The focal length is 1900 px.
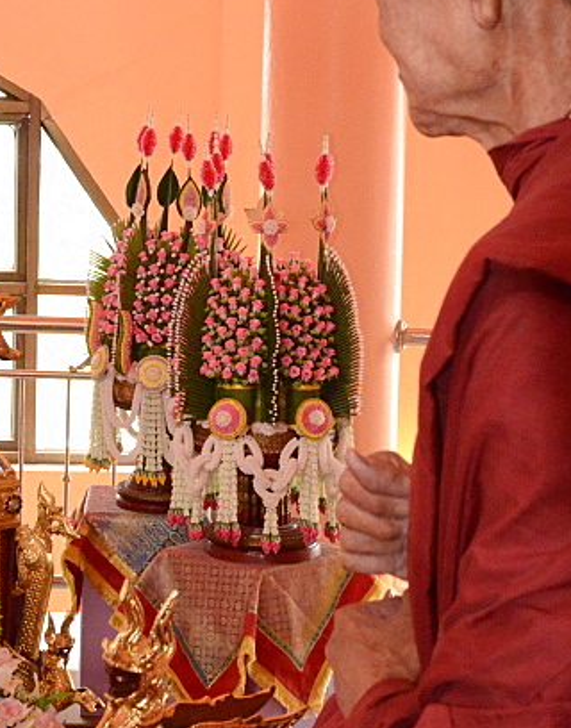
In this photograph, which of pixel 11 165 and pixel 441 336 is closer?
pixel 441 336

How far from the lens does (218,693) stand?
3.62 m

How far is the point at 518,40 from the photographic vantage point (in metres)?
1.44

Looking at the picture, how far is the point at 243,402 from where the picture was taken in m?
3.83

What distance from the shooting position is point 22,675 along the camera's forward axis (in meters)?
3.38

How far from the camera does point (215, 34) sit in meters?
8.07

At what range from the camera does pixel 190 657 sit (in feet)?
12.0

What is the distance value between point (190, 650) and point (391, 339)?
2396 mm

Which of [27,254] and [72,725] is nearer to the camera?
[72,725]

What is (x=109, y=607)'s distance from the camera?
4106 mm

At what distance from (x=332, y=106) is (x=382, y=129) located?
0.62 feet

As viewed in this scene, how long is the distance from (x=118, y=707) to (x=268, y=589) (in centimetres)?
70

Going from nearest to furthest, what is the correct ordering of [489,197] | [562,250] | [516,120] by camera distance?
[562,250] < [516,120] < [489,197]

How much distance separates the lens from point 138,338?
13.5ft

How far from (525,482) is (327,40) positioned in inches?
179

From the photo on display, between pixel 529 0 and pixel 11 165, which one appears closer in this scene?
pixel 529 0

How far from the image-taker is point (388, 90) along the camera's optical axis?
5711 millimetres

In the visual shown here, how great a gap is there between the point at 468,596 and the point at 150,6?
6978 mm

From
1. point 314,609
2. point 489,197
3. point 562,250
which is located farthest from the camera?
point 489,197

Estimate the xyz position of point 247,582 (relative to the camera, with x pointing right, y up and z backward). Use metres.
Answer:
(-0.07, -0.42, -3.66)

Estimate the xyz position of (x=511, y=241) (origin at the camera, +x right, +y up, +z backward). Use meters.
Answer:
(0.15, 0.08, -1.26)

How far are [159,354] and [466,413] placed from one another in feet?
9.10

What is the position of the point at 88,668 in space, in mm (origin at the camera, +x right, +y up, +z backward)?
(-448, -692, -4294)
